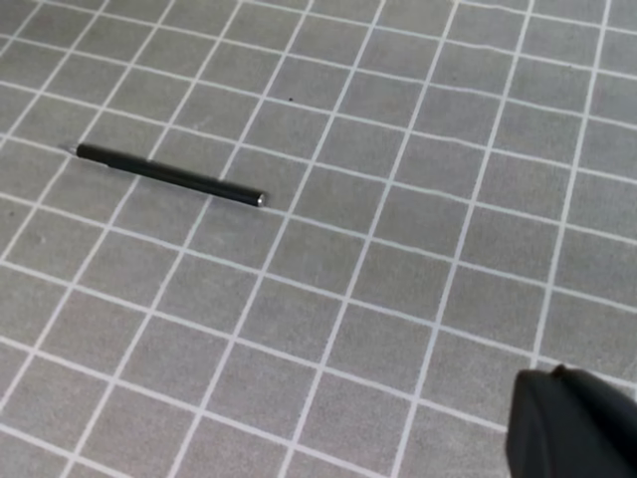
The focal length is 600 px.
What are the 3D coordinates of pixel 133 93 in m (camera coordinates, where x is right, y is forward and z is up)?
(-0.113, 0.397, 0.107)

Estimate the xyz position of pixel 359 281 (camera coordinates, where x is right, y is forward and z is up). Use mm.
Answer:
(28, 326, -13)

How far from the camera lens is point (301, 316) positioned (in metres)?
0.319

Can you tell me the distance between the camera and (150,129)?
382mm

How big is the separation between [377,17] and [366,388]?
0.267 m

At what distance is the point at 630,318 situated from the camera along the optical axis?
30.8 cm

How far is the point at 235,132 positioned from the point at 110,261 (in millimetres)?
112

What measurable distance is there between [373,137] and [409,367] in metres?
0.148

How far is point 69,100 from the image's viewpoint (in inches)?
15.40

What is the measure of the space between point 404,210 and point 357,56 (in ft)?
0.419

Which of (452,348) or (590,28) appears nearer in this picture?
(452,348)

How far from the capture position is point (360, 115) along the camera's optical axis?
38.3 centimetres

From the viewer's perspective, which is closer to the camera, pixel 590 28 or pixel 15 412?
pixel 15 412

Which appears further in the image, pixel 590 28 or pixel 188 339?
pixel 590 28

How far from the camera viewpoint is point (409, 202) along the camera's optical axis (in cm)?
34.8

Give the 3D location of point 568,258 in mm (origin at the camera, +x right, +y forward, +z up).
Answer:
(139, 325, -1)

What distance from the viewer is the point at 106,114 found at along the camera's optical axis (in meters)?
0.387

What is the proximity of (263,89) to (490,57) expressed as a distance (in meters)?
0.152

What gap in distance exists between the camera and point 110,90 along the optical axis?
0.397 m

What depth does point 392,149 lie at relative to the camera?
1.208ft

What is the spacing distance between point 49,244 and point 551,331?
0.272 metres
